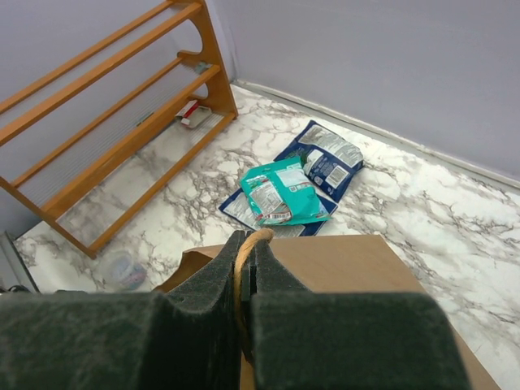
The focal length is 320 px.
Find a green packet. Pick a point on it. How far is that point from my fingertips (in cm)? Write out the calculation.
Where the fingertips would meet: at (246, 235), depth ≈ 14.9 cm
Green packet: at (280, 194), depth ≈ 59.5 cm
Ahead = object depth - fingertip depth = 59.5 - 14.9 = 44.6 cm
Right of the fingertips ≈ 4.2 cm
Down from the fingertips ≈ -2.2 cm
Straight-line distance = √(ahead² + right² + down²) = √(44.6² + 4.2² + (-2.2)²) = 44.9 cm
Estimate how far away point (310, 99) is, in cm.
83.7
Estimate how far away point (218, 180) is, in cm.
71.9
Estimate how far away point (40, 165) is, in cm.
61.7
